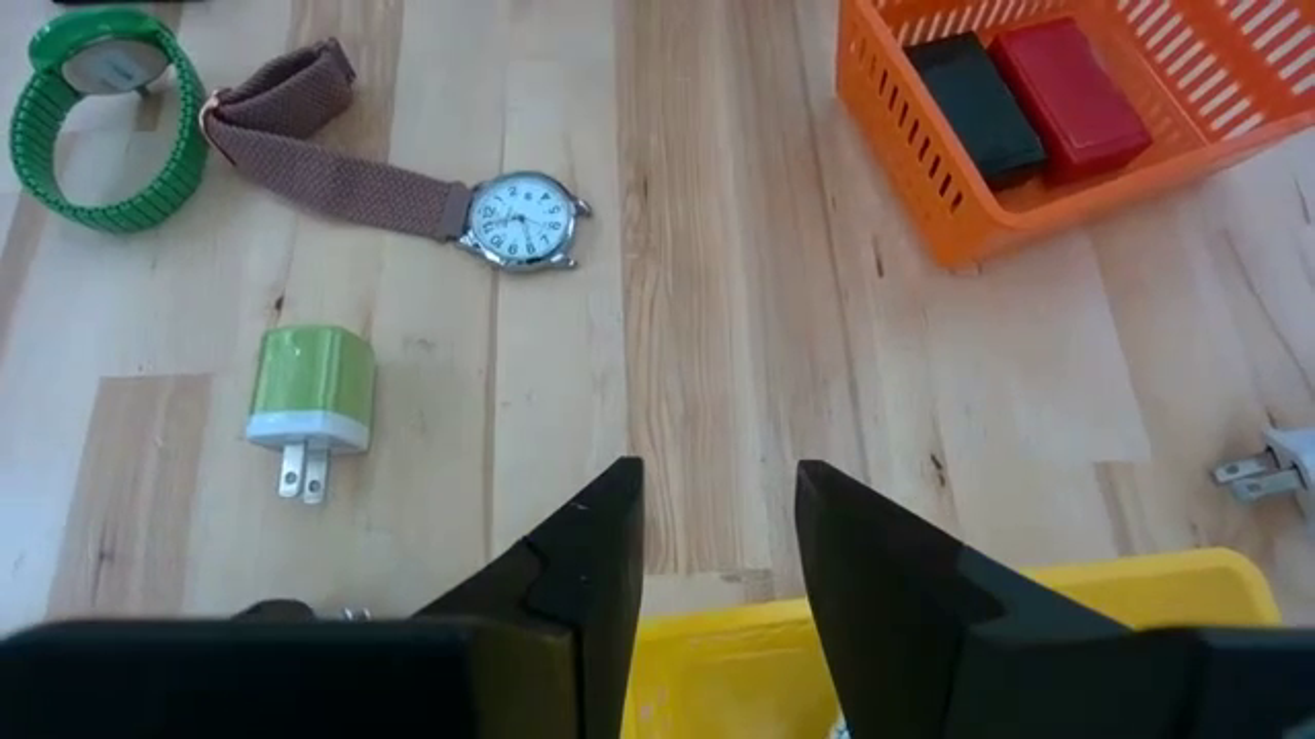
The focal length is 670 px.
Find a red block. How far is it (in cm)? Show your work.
Pixel: (1079, 111)
Edges: (1027, 115), (1110, 78)
Size in pixels = sqrt((1110 - 1027)^2 + (115 - 78)^2) = 91 px
Physical size ≈ 3.5 cm
Depth = focal length * physical size / size in pixels = 670 * 3.5 / 91 = 25.8 cm
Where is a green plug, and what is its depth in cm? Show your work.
Pixel: (313, 397)
Edges: (301, 496), (319, 327)
Size in pixels = sqrt((319 - 301)^2 + (496 - 327)^2) = 170 px
Physical size ≈ 5.1 cm
Depth = focal length * physical size / size in pixels = 670 * 5.1 / 170 = 20.1 cm
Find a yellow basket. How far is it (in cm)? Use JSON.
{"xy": [728, 670], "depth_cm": 19.8}
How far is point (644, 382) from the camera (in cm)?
22.9
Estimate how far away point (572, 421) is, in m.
0.224
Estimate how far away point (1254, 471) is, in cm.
21.5
